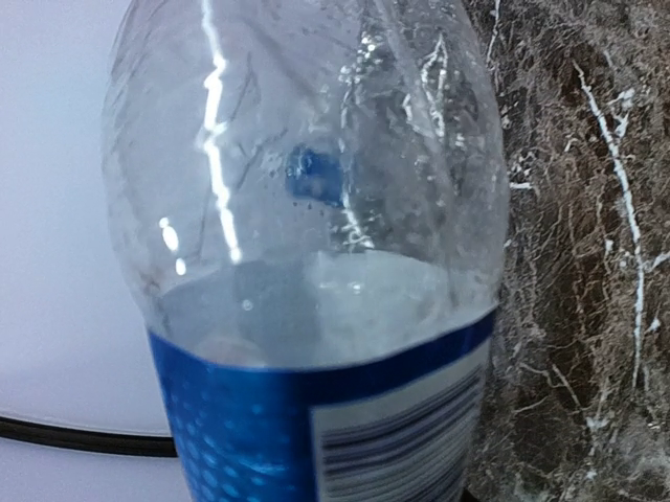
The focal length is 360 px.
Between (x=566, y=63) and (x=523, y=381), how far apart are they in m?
0.294

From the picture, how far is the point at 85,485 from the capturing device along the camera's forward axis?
378 mm

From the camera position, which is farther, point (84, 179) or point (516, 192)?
point (84, 179)

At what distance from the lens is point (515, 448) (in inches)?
10.14

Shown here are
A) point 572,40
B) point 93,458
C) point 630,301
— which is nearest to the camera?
point 630,301

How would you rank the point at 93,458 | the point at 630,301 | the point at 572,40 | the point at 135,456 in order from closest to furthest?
the point at 630,301
the point at 572,40
the point at 93,458
the point at 135,456

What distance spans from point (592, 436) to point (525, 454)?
68mm

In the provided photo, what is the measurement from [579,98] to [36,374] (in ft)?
2.732

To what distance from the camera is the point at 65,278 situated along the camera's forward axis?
48.6 centimetres

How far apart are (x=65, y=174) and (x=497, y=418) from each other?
689 mm

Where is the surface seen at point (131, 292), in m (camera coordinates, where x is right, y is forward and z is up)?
(-0.325, 0.535, -0.067)

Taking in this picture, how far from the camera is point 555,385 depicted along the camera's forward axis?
0.239 m

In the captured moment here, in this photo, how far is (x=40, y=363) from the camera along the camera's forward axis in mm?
460

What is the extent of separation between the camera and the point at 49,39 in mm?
439

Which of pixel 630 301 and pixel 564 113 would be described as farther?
pixel 564 113

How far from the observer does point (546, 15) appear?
10.38 inches

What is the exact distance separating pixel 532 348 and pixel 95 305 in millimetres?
612

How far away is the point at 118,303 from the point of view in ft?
1.729

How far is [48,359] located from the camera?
468mm

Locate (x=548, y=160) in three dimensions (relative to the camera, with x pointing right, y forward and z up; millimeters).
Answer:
(199, 273, 82)

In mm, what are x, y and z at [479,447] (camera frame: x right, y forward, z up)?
(150, 294, -191)

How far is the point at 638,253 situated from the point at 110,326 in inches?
26.99

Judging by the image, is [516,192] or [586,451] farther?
[516,192]
